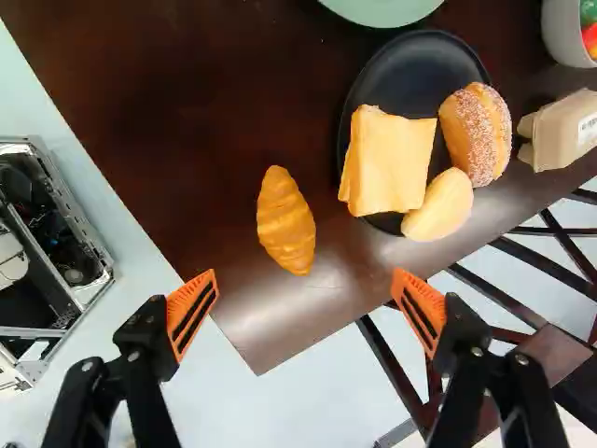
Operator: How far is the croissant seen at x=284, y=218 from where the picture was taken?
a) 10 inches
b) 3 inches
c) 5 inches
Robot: a
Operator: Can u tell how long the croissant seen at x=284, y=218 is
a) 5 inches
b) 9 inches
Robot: a
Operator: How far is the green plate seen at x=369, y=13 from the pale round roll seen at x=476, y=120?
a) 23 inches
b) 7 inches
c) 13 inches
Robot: b
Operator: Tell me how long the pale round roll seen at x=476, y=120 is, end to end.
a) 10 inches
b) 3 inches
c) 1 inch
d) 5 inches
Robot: d
